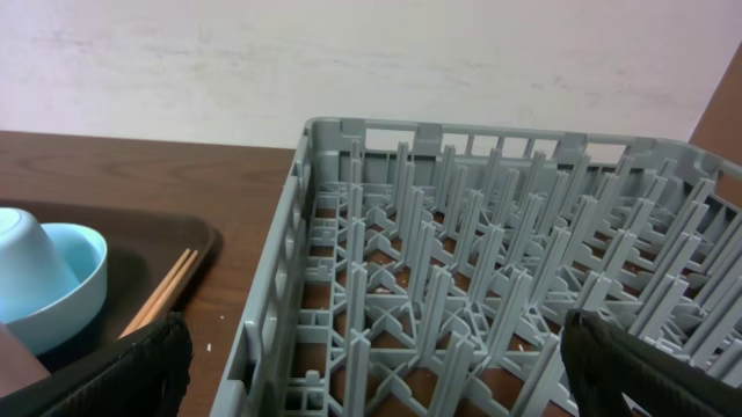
State the distance between the gripper fingertips and the grey rack at pixel 449,229. (in centimeters) Answer in a sentence.
Answer:
The straight-line distance between the gripper tips and the grey rack at pixel 449,229 is 34.5 centimeters.
